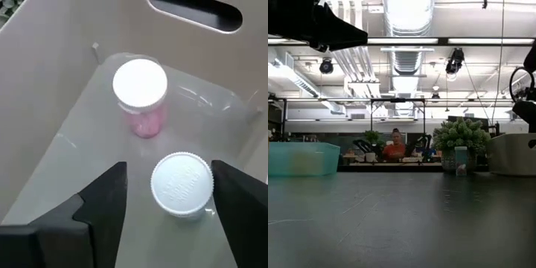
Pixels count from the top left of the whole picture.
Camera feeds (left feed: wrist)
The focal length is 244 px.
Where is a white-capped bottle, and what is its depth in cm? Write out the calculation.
Location: (180, 184)
Opposite edges: (182, 152), (182, 217)
Apparent size = 217 − 152 = 65 px
Actual size ≈ 2.6 cm
Depth = focal length × actual size / apparent size = 244 × 2.6 / 65 = 9.8 cm
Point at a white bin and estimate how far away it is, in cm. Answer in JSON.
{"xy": [48, 112], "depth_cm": 15.6}
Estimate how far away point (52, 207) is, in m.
0.16
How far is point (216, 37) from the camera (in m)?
0.14
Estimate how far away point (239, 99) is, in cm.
17.4
